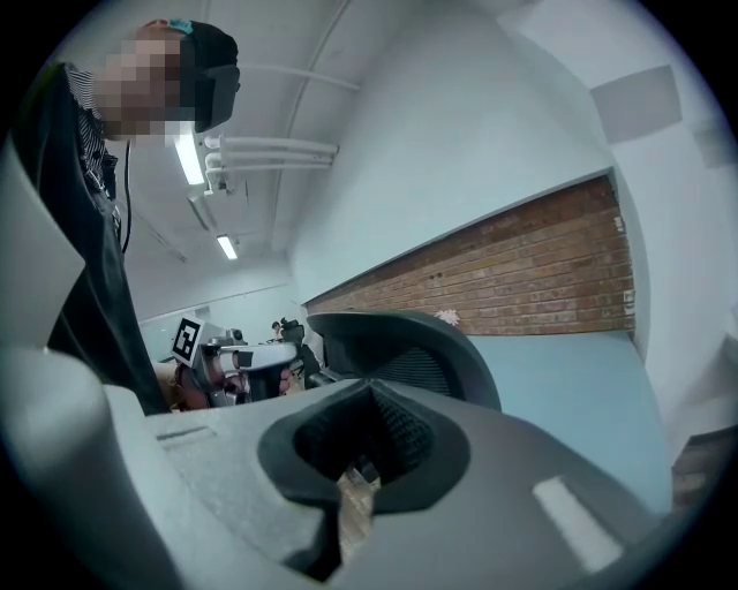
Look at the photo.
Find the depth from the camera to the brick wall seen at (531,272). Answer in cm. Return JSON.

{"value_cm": 71}

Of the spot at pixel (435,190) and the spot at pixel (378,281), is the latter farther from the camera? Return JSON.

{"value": true}

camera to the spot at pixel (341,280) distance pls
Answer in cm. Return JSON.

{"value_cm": 225}

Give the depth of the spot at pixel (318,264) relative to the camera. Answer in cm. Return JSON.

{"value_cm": 281}

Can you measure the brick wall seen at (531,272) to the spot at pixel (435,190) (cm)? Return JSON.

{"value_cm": 71}

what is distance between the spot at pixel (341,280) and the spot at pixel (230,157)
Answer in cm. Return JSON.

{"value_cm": 186}

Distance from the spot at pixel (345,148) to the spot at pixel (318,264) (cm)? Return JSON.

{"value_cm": 177}

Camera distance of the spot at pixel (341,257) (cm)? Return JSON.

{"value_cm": 210}

